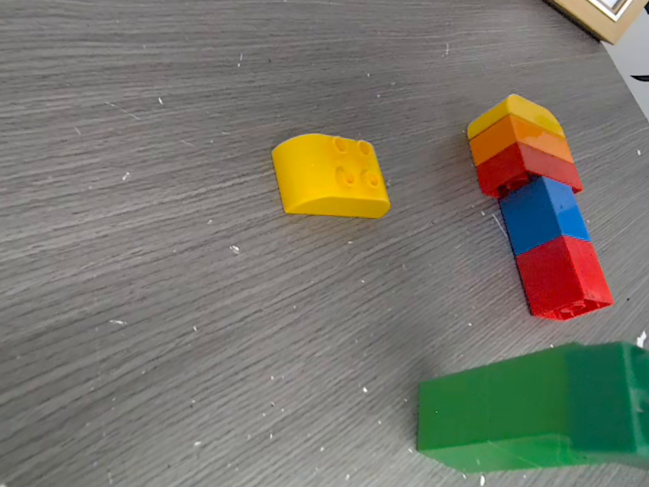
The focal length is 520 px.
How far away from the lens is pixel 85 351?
0.160 meters

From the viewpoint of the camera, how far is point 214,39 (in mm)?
259

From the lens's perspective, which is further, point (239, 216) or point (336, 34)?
point (336, 34)

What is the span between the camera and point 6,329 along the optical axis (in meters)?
0.147

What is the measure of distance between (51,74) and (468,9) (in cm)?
37.7

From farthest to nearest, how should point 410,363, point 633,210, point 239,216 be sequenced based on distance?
point 633,210 → point 410,363 → point 239,216

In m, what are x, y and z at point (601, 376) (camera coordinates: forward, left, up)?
(0.186, -0.088, -0.041)

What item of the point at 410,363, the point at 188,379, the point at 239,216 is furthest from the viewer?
the point at 410,363

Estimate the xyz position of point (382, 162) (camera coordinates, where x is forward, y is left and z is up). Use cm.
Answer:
(30.7, -3.0, 4.3)

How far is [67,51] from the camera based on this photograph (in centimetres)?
20.0

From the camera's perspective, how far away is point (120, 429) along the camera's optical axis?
0.158 m

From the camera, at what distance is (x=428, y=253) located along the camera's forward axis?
0.987 feet

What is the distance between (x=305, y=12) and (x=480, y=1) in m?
0.241

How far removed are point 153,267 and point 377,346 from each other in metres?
0.113

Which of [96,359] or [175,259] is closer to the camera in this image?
[96,359]

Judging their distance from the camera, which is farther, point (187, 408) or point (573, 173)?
point (573, 173)

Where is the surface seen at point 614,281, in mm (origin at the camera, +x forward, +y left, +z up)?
(433, -212, -28)

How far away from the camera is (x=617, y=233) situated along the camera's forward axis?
0.472 meters

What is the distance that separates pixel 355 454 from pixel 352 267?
0.082 metres

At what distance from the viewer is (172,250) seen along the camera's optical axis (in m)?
0.197

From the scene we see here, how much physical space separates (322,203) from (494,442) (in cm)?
11.6

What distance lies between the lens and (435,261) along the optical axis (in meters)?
0.302

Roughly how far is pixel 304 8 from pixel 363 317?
0.182 meters
